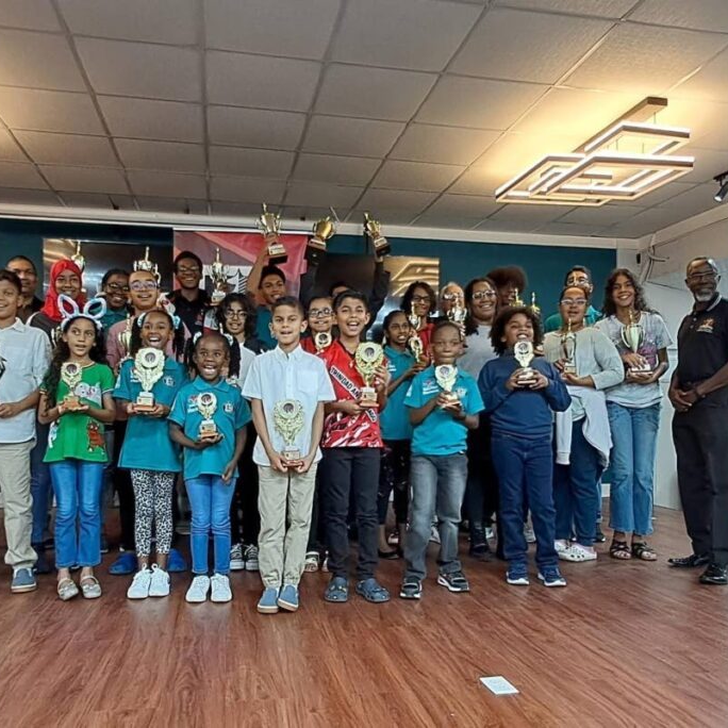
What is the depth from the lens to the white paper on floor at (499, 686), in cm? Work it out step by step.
Edge pixels: (479, 678), (518, 692)
Real size across the line of sight ≈ 13.3 cm
Size in the image = √((518 - 479)² + (692 - 678)²) = 41 px
Focal length ≈ 570 px
Distance from the camera = focal length × real size / size in the image = 570 × 13.3 / 41 = 184.9 cm
